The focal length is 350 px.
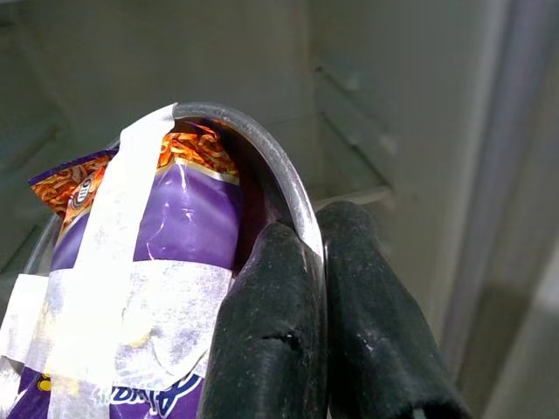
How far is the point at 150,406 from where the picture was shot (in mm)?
96

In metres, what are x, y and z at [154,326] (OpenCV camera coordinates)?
(-0.036, 0.035, 0.101)

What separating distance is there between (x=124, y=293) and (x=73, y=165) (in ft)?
0.224

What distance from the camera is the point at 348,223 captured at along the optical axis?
0.270 ft

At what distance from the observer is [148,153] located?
0.408 feet

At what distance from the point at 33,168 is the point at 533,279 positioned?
47.0 cm

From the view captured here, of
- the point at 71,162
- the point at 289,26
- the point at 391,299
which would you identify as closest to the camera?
the point at 391,299

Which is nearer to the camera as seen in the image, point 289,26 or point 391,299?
point 391,299

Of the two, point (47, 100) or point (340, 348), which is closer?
point (340, 348)

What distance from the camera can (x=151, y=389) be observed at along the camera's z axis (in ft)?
0.316

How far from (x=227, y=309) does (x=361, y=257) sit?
0.028 metres

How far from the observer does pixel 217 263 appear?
110 mm

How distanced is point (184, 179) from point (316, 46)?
348mm

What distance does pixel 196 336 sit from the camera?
0.330 ft

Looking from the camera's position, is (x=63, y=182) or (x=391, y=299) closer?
(x=391, y=299)

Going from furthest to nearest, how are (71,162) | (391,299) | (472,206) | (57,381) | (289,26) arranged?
1. (289,26)
2. (472,206)
3. (71,162)
4. (57,381)
5. (391,299)

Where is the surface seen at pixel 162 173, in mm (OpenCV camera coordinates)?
(-40, -11, 119)

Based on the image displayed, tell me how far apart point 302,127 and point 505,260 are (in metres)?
0.344

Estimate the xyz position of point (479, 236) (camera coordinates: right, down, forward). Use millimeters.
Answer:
(119, 18, 206)

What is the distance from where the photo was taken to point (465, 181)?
0.200m

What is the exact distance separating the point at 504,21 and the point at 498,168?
0.067 metres

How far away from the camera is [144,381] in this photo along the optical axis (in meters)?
0.097

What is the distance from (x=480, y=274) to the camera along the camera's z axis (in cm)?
21.6
